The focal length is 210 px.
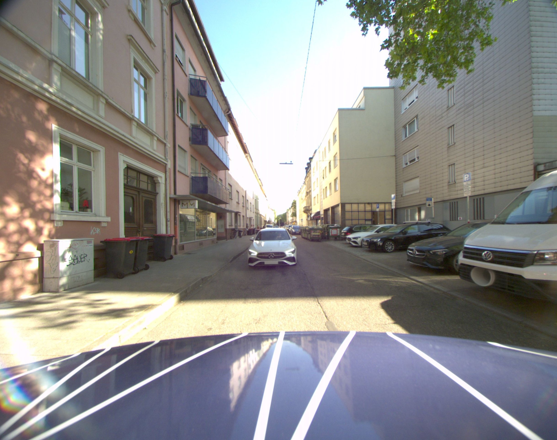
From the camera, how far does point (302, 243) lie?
18.3 meters

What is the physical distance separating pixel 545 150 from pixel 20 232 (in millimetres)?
19293

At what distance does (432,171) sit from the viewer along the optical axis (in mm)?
16758

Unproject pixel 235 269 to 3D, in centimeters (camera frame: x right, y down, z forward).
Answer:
(-166, 194, 803)

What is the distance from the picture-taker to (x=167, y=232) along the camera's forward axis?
9.09m

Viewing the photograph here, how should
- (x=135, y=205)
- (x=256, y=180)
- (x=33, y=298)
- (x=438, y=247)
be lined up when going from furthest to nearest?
(x=256, y=180)
(x=135, y=205)
(x=438, y=247)
(x=33, y=298)

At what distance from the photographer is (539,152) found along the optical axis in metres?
9.94

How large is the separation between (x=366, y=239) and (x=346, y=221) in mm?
11254

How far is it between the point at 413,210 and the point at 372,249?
12105 mm

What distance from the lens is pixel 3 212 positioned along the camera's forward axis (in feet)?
12.8

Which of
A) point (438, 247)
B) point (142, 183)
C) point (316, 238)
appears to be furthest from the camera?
point (316, 238)

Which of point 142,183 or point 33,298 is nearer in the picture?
point 33,298

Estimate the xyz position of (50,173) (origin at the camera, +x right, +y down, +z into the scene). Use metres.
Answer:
(-4.98, -1.02, 4.72)

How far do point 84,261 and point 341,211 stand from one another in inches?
812

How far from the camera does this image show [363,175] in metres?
22.1

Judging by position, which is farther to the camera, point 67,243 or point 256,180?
point 256,180

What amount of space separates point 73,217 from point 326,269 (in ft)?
24.7

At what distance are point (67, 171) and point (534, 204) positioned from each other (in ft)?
36.0

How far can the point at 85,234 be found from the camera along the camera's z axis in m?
5.46

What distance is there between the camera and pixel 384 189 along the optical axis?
22.1 meters

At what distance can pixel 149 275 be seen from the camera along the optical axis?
662cm

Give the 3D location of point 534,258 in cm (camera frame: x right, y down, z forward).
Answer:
(391, 59, 306)
